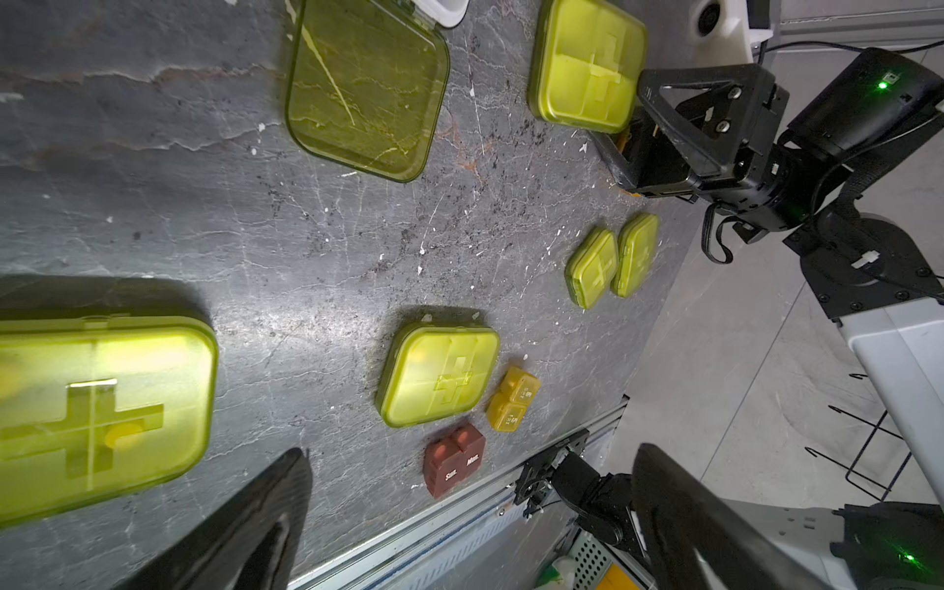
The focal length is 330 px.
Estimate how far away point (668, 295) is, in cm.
73.4
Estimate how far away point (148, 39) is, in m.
0.11
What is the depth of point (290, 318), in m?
0.17
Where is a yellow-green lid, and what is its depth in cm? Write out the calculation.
Position in the image: (106, 384)
Edge pixels: (108, 317), (108, 497)
Size in the image = 497 - 317 = 180 px
Real size ~ 6.8 cm
Distance = focal length * real size / size in the image = 330 * 6.8 / 180 = 12.5 cm
